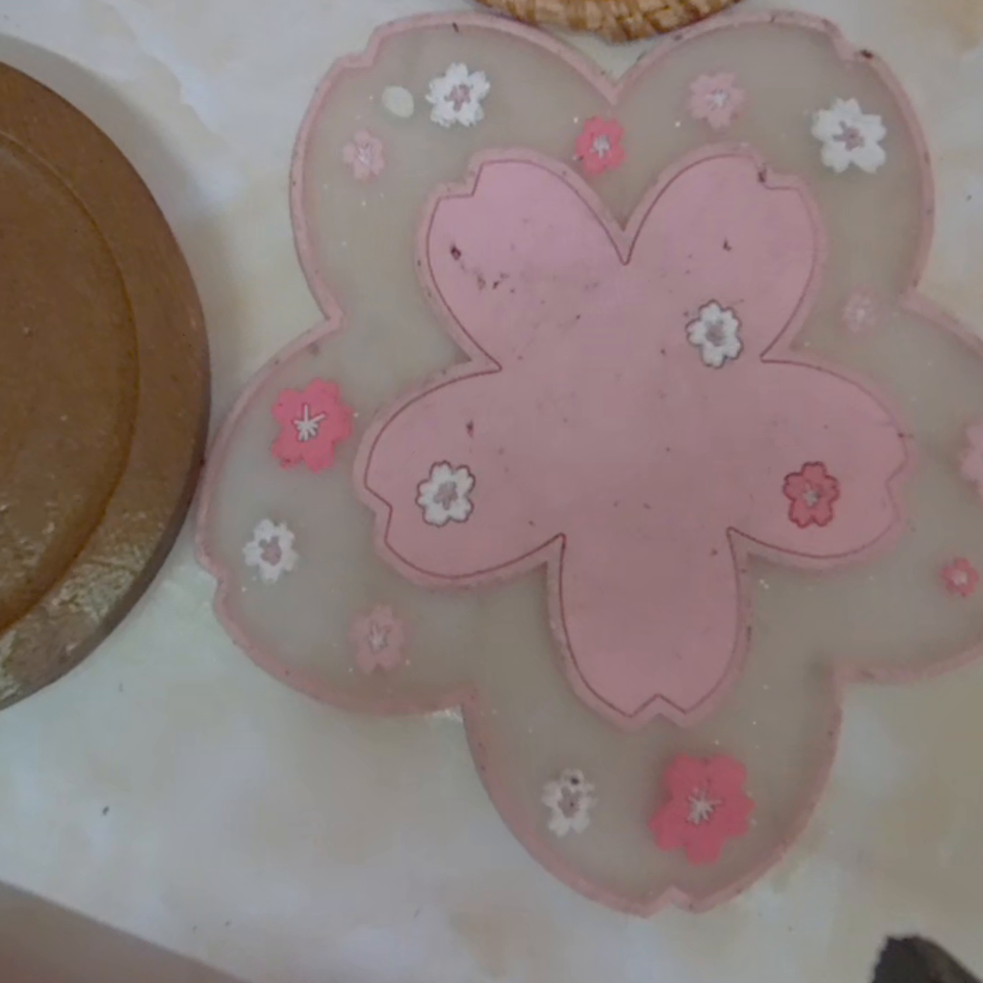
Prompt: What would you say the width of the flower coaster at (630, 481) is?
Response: 14.9 cm

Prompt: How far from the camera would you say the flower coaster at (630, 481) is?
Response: 17.0 cm

